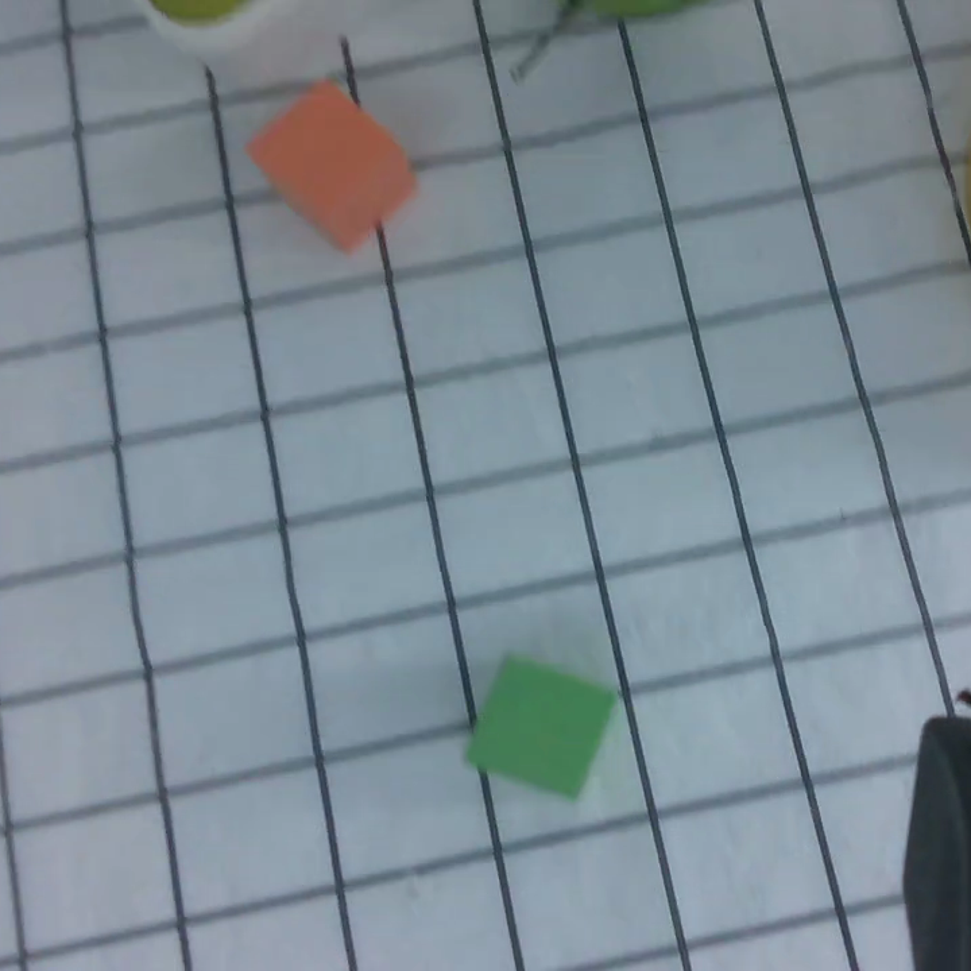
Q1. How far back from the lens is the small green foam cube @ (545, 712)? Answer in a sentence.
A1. The small green foam cube @ (545, 712) sits about 340 millimetres away.

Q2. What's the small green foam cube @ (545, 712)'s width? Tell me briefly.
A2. About 34 millimetres.

